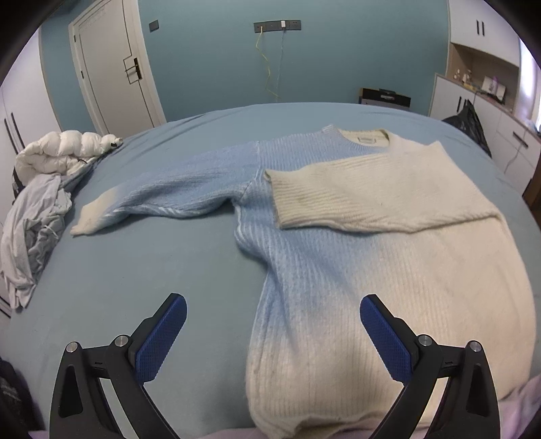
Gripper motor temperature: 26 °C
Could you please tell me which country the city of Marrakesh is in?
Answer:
Morocco
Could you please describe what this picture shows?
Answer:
A blue and cream garment lies spread out on a bed with a blue-green sheet, in front of a robot's gripper, with a door and white cabinets in the background.
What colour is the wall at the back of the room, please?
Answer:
Blue-green
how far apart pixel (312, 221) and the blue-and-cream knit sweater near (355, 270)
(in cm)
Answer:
8.9
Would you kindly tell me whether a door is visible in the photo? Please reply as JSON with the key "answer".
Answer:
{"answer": "yes"}
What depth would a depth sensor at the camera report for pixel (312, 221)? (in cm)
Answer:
28.4
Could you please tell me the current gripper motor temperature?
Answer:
The gripper motor temperature is 26 °C.
